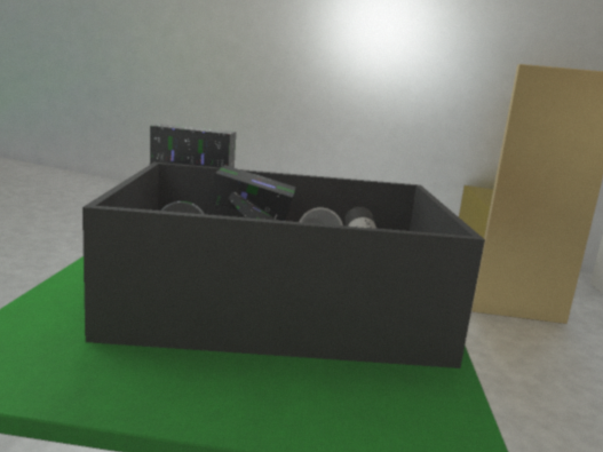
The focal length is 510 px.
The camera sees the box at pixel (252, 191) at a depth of 100.2 centimetres.
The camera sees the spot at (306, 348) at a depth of 81.8 centimetres.
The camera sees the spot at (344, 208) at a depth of 115.3 centimetres.
